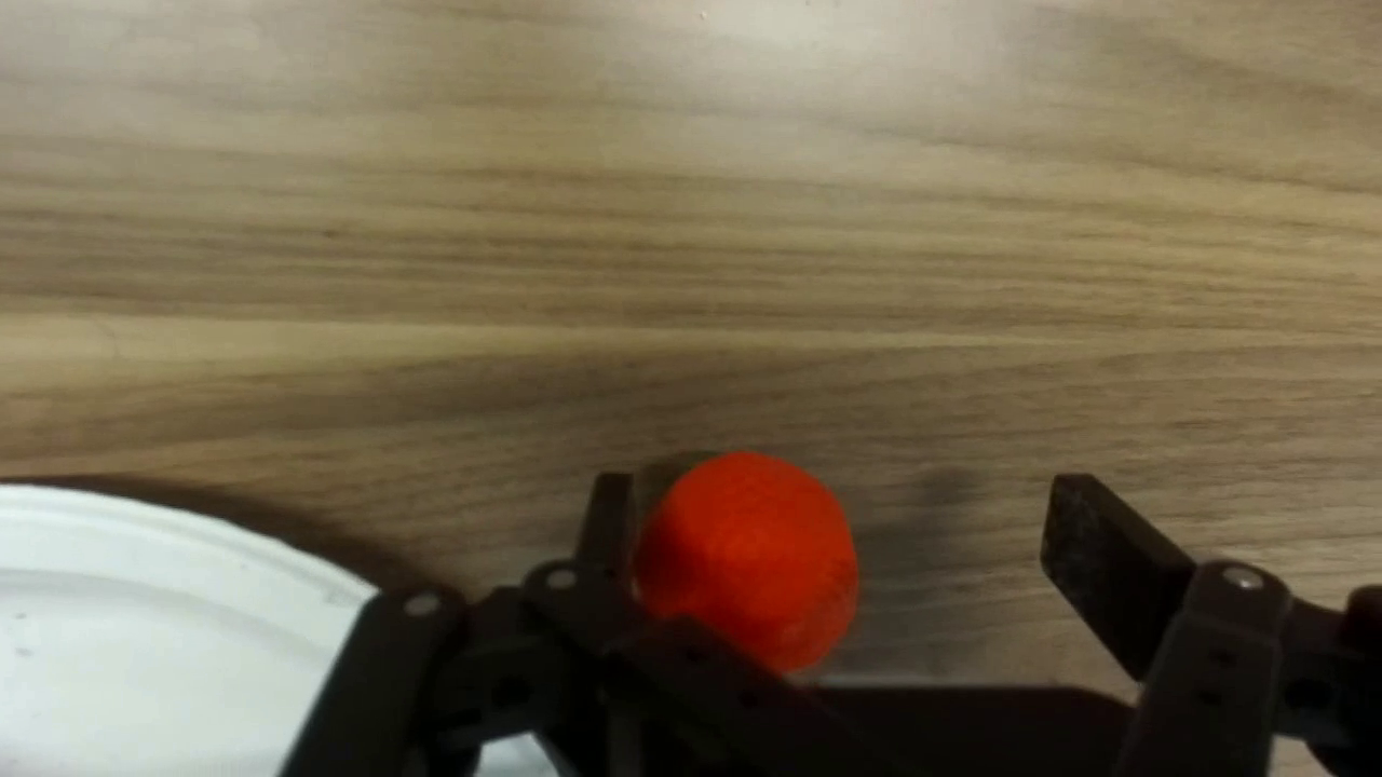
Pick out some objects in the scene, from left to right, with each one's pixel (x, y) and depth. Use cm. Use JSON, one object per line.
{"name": "white plate", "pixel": [139, 639], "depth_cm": 16.7}
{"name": "orange ball", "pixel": [752, 546], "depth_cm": 14.2}

